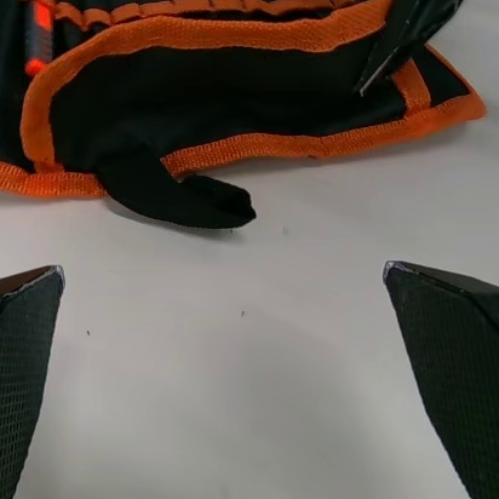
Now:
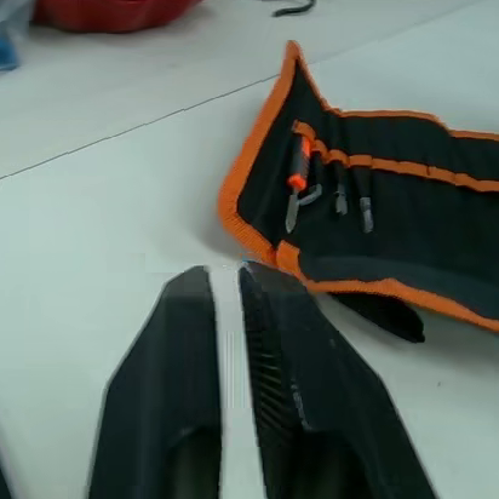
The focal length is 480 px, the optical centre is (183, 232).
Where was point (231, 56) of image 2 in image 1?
out of view
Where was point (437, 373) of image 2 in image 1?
[240, 291]
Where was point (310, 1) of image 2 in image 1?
out of view
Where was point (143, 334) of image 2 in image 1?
on the gripper
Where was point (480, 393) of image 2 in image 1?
[292, 305]
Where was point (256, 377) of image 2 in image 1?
on the gripper
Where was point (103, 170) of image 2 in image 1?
out of view
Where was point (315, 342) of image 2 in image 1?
on the gripper
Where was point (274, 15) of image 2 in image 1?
out of view
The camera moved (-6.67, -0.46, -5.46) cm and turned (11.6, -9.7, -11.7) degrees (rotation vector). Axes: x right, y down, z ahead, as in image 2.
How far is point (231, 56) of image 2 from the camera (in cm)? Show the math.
Match in image 1: out of view, so can't triangulate
Estimated depth ≈ 40.7 cm
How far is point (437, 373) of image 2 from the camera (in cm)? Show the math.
Match in image 1: (240, 291)
Lens distortion: small
With the camera's turn undone = (240, 291) rotated by (-11.6, 9.7, 11.7) degrees = (305, 417)
Parallax in x = 305 - 437 = -132 px
Pixels from centre = 305 - 183 = 122 px
Depth = (focal length × move right - pixels from centre × move ahead) / parallax = (480 × (-6.67) - 122 × (-5.46)) / (-132) = (-3201.6 - (-666.12)) / (-132) = -2535.48 / (-132) = 19.2 cm
